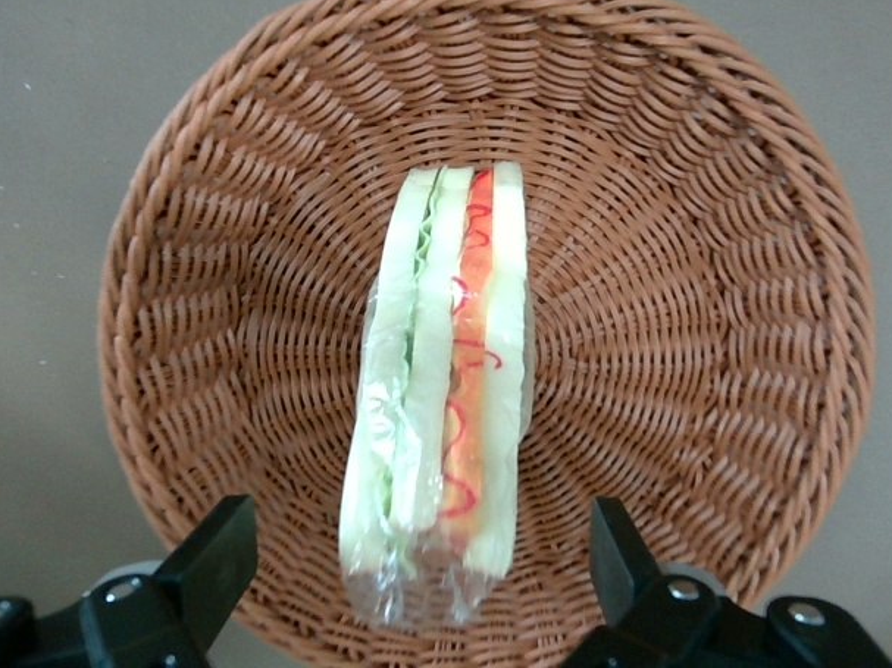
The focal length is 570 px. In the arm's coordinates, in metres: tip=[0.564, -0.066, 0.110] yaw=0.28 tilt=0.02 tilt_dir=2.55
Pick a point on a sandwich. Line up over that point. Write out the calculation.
Sandwich: at (437, 389)
Spot straight below the gripper: (427, 505)
Offset right in the picture ≈ 0.004 m
Offset up in the picture ≈ 0.034 m
Picture right, in the arm's axes = (cos(yaw), sin(yaw)) = (cos(0.28), sin(0.28)) = (0.961, 0.276)
Picture up, in the arm's axes = (-sin(yaw), cos(yaw)) = (-0.276, 0.961)
Move = offset right × picture right + offset up × picture up = 0.004 × (0.961, 0.276) + 0.034 × (-0.276, 0.961) = (-0.006, 0.034) m
Goal = tip + move = (0.564, -0.066) + (-0.006, 0.034) = (0.558, -0.032) m
Length of the move = √((-0.006)² + 0.034²) = 0.035 m
Lined up to begin with (within 0.02 m)? 0.035 ≥ 0.02, so no
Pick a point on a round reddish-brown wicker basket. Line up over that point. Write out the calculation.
Round reddish-brown wicker basket: at (760, 332)
Spot straight below the gripper: (427, 505)
Offset right in the picture ≈ 0.135 m
Offset up in the picture ≈ 0.035 m
Picture right, in the arm's axes = (cos(yaw), sin(yaw)) = (cos(0.28), sin(0.28)) = (0.961, 0.276)
Picture up, in the arm's axes = (-sin(yaw), cos(yaw)) = (-0.276, 0.961)
Move = offset right × picture right + offset up × picture up = 0.135 × (0.961, 0.276) + 0.035 × (-0.276, 0.961) = (0.120, 0.071) m
Goal = tip + move = (0.564, -0.066) + (0.120, 0.071) = (0.684, 0.005) m
Length of the move = √(0.120² + 0.071²) = 0.139 m
Lined up to begin with (within 0.02 m)? 0.139 ≥ 0.02, so no
